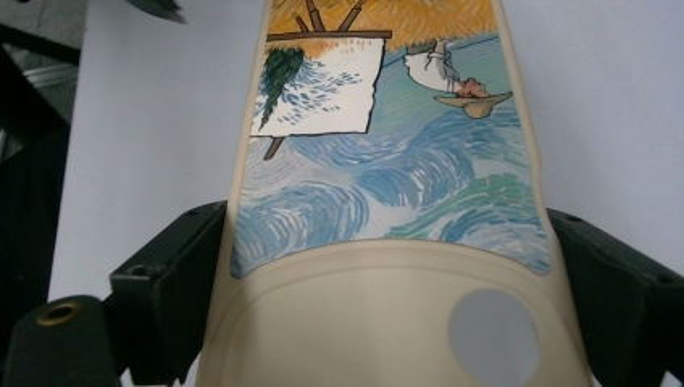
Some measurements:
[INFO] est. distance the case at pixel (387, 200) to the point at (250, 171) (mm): 33
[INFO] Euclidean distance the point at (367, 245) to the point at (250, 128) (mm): 42
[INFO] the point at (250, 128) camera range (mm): 88
